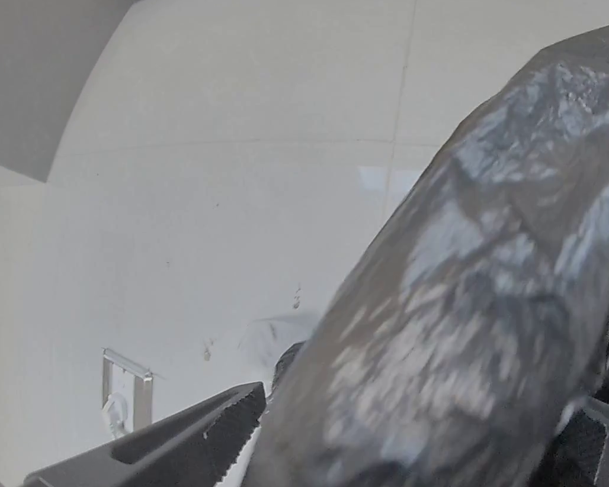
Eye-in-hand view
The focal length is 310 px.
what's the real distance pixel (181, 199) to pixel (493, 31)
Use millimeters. About 472 millimeters
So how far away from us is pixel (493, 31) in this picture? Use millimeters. About 295 millimeters
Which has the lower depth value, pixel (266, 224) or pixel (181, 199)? Pixel (266, 224)
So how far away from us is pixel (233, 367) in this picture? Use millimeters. About 342 millimeters
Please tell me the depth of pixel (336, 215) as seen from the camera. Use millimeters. About 327 millimeters
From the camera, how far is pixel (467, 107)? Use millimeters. About 291 millimeters
